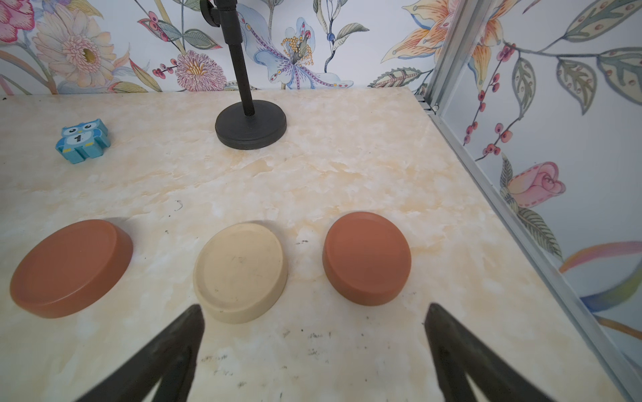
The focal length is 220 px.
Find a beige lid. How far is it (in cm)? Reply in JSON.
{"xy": [239, 271], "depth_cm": 19.9}
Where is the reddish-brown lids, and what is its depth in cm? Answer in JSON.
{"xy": [70, 266], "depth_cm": 19.9}
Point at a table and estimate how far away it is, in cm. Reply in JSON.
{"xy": [313, 174], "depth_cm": 30.3}
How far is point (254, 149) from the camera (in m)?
0.331
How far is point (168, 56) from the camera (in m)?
0.398
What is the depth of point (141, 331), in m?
0.185
